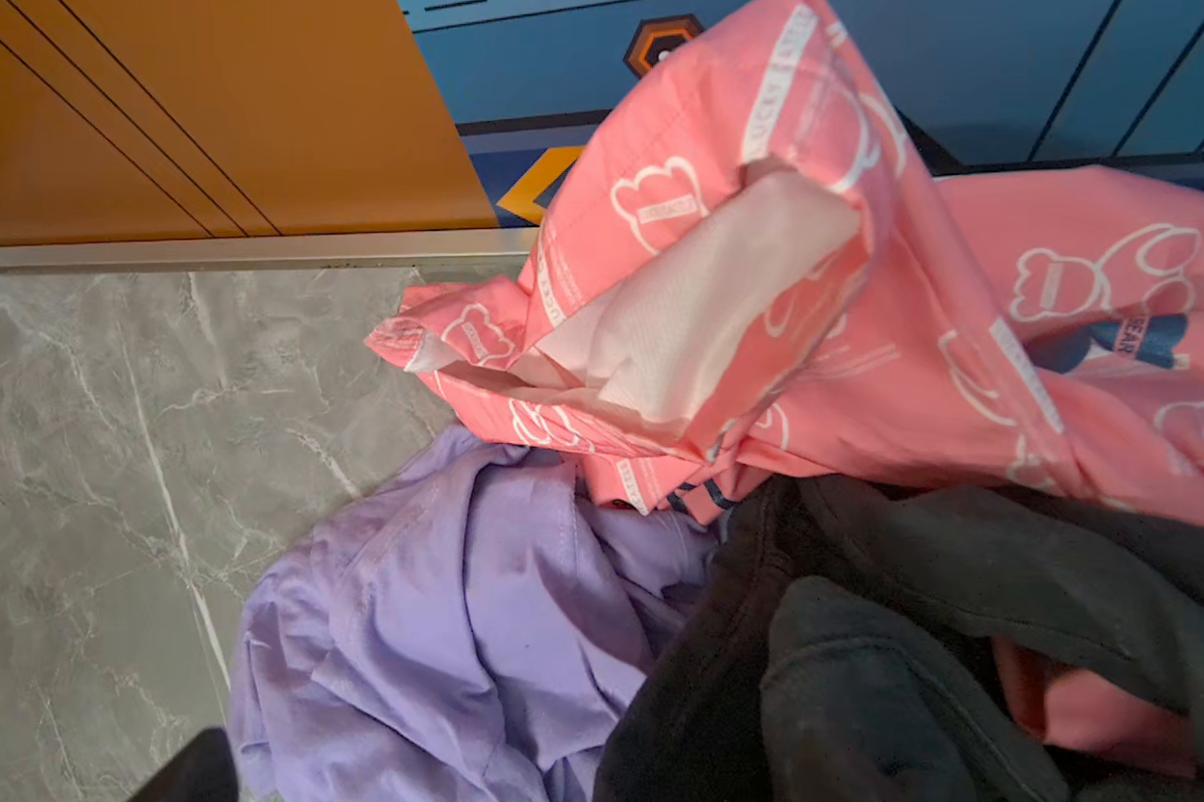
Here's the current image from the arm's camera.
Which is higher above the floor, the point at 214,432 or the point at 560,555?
the point at 560,555

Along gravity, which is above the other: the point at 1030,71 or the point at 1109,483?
the point at 1109,483

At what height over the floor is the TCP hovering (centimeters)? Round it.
26 cm

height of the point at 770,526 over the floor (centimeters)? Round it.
7 cm

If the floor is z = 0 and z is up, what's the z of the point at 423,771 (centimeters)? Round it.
5 cm

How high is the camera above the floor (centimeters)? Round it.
37 cm

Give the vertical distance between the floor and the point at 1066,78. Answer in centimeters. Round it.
7 cm

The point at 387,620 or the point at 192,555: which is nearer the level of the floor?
the point at 192,555

